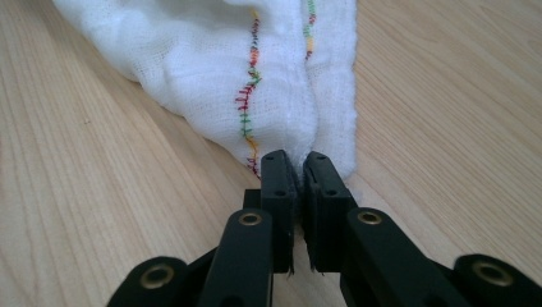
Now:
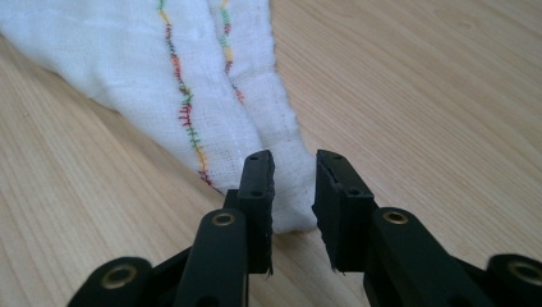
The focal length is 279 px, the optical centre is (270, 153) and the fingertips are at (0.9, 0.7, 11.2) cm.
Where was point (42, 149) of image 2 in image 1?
[102, 161]
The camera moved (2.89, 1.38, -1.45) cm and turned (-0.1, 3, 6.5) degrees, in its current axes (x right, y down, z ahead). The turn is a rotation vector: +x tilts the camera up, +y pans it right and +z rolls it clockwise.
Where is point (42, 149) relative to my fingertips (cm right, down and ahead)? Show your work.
Match in image 1: (102, 161)
Lens distortion: small
Without the rotation = (102, 161) rotated by (0.1, -3, -6.5) degrees = (84, 181)
Parallax in x = 84 - 42 = 42 px
Pixels from centre = 84 - 270 = -186 px
Depth = (focal length * move right - pixels from centre * move ahead) / parallax = (279 * 2.89 - (-186) * (-1.45)) / 42 = (806.31 - 269.7) / 42 = 536.61 / 42 = 12.8 cm
Right of the camera = (x - centre x) * depth / focal length = (42 - 270) * 12.8 / 279 = -10.5 cm
Down from the camera = (y - centre y) * depth / focal length = (149 - 153) * 12.8 / 279 = -0.2 cm
Offset = (right, down, depth) - fingertips = (-10.5, -0.2, 12.8) - (0.9, 0.7, 11.2) = (-11.4, -0.9, 1.6) cm
Is that point where the fingertips would close? no
